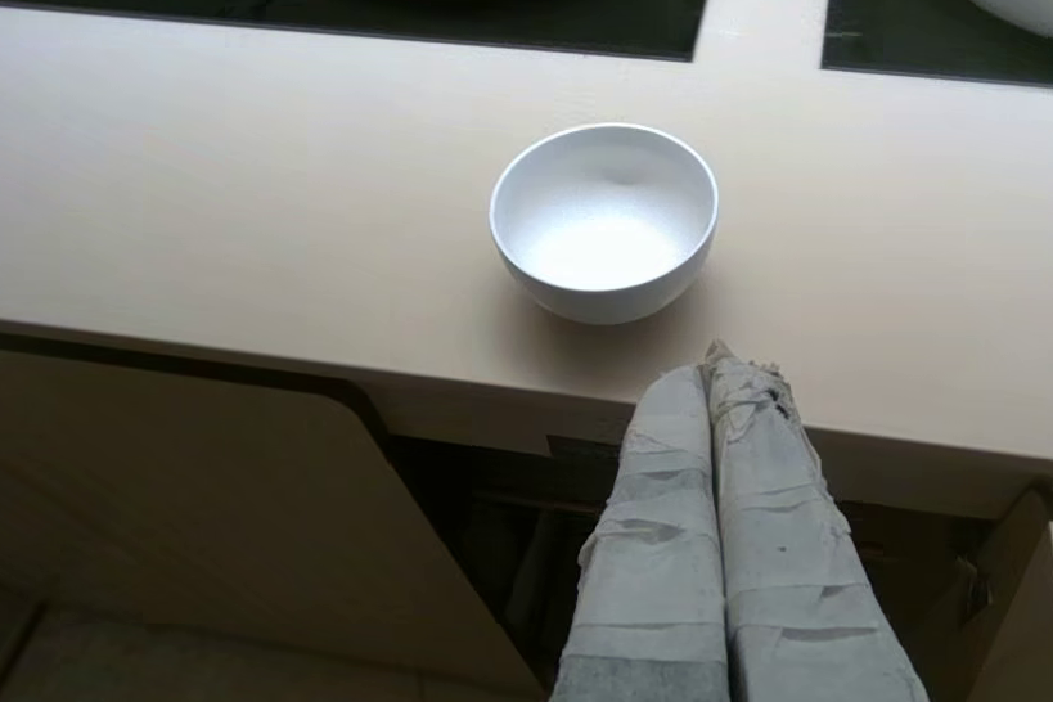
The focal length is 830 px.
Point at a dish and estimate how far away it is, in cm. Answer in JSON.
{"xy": [604, 220], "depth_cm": 45.9}
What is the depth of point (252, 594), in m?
0.979
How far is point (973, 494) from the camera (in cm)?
44.4
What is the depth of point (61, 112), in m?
0.549
